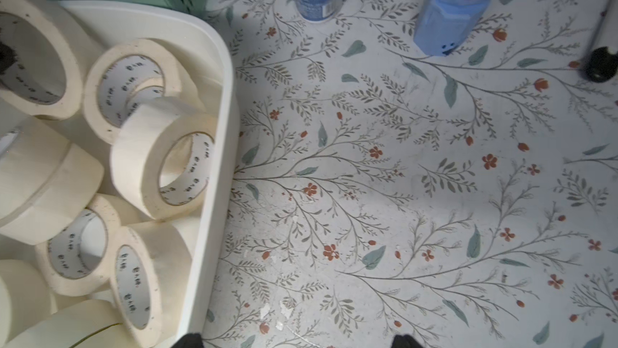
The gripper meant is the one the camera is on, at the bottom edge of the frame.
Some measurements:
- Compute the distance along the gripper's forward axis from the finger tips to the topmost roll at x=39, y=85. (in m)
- Approx. 0.253 m.
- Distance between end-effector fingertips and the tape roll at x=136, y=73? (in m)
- Approx. 0.349 m.
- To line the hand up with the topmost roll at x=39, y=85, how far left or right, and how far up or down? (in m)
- Left: 0.312 m, up: 0.084 m.
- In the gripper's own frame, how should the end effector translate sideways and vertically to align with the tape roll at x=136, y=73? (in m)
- Left: 0.201 m, up: 0.096 m.
